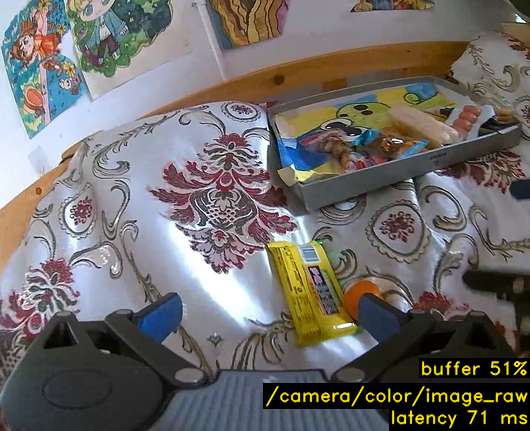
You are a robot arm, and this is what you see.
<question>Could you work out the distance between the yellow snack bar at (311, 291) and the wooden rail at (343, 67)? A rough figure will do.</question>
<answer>Around 435 mm, point to point.</answer>
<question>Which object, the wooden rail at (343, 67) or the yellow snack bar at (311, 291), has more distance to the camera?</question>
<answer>The wooden rail.</answer>
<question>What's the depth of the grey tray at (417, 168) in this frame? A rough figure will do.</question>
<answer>About 274 mm.</answer>
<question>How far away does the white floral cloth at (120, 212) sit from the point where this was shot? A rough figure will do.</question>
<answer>Roughly 249 mm.</answer>
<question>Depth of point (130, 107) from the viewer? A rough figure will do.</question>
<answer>Maybe 525 mm.</answer>
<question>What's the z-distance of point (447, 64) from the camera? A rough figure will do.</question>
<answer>That's 440 mm.</answer>
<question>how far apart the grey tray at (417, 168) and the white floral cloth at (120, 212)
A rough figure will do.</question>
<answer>Roughly 321 mm in a straight line.</answer>
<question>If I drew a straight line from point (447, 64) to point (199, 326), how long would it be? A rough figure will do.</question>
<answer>It's about 666 mm.</answer>
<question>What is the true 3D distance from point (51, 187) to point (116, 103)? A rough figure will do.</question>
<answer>Best guess: 291 mm.</answer>
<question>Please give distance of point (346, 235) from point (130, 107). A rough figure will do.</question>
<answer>It comes to 527 mm.</answer>
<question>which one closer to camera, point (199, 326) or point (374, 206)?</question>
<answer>That would be point (199, 326).</answer>
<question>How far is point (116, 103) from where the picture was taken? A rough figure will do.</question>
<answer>515 mm, roughly.</answer>
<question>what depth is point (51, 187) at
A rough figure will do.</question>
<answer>Approximately 313 mm.</answer>
